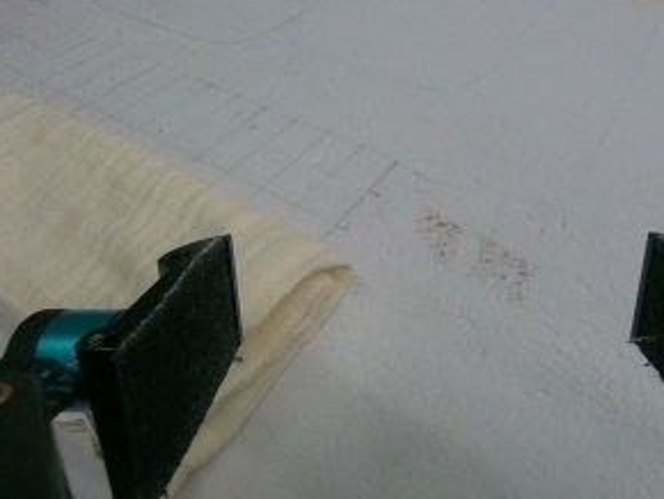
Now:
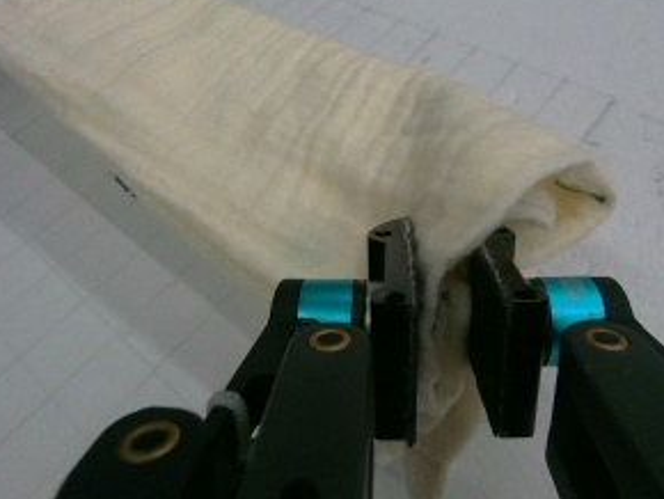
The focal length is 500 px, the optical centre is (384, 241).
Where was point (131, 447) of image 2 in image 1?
on the gripper
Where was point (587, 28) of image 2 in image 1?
[386, 108]
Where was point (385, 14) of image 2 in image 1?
[225, 90]
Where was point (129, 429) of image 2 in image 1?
on the gripper
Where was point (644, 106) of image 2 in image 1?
[419, 167]
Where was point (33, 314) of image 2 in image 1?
out of view
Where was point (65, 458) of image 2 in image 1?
out of view
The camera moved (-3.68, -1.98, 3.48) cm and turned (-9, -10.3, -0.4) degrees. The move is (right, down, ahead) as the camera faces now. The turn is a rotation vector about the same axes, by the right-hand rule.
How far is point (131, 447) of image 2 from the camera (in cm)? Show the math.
In image 1: it moves with the camera, so can't triangulate
Depth ≈ 5.2 cm
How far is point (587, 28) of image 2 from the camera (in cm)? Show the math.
In image 1: (386, 108)
Lens distortion: small
With the camera's turn undone = (386, 108) rotated by (9, 10.3, 0.4) degrees = (481, 16)
Shift in x = 481 - 587 = -106 px
Pixels from centre = 481 - 384 = 97 px
Depth = (focal length · move right - pixels from centre · move ahead) / shift = (500 · (-3.68) - 97 · 3.48) / (-106) = (-1840 - 337.56) / (-106) = -2177.56 / (-106) = 20.5 cm
